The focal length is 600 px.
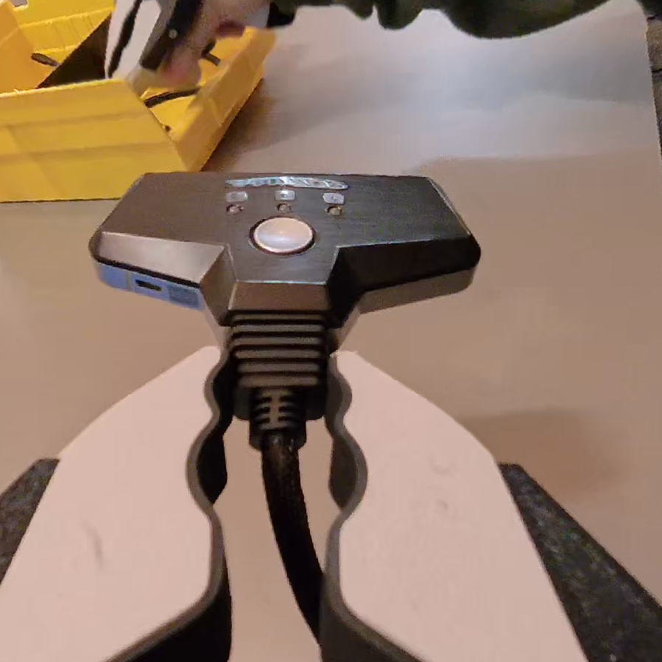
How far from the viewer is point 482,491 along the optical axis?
0.088 m

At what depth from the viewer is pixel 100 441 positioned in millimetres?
92

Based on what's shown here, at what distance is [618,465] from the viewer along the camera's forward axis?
0.868 ft

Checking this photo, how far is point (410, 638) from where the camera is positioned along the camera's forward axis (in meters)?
0.064

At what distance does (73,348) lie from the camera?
398 mm

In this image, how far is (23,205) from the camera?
555 millimetres

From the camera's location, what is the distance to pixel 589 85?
0.470 m

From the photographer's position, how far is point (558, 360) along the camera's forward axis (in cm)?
30.9

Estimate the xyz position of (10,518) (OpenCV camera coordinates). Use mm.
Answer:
(-45, 27, 76)

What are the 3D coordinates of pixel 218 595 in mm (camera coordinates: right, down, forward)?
(-14, 33, 68)

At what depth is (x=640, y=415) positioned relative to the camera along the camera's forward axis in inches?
10.97
